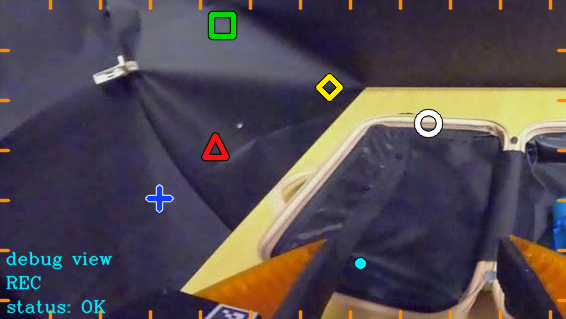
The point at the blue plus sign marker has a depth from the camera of 29 inches.
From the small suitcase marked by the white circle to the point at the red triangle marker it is 19 inches.
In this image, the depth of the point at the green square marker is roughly 25 inches.
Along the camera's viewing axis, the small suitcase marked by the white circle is 17 inches out.
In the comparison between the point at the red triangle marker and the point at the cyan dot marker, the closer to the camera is the point at the cyan dot marker.
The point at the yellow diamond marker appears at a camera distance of 28 inches.
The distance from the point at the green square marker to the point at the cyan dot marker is 23 inches.
